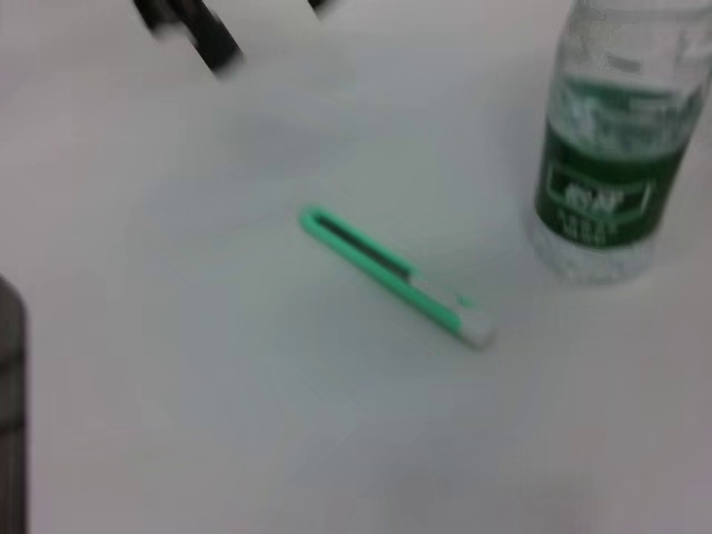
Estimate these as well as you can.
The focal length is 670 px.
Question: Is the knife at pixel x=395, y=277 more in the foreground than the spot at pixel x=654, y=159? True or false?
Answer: false

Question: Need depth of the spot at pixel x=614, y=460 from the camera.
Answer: approximately 28.0 cm

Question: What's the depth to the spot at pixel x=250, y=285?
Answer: approximately 35.5 cm

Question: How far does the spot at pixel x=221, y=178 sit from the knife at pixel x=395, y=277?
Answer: approximately 13.8 cm

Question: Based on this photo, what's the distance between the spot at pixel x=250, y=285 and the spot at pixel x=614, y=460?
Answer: approximately 19.3 cm

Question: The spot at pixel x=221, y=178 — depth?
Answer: approximately 41.0 cm

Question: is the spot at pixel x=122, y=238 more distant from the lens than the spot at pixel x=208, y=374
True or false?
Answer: true

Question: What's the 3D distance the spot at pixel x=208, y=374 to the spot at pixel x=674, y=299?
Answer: approximately 22.6 cm

